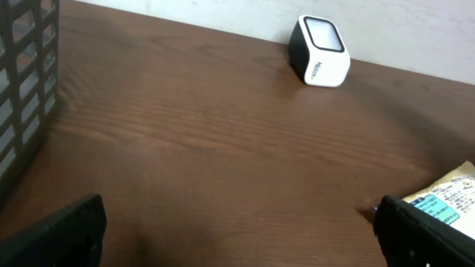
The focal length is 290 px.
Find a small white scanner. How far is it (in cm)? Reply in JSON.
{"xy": [318, 55], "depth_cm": 48.2}
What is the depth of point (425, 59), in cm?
69.5
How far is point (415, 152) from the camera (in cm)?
43.8
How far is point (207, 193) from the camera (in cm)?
28.3
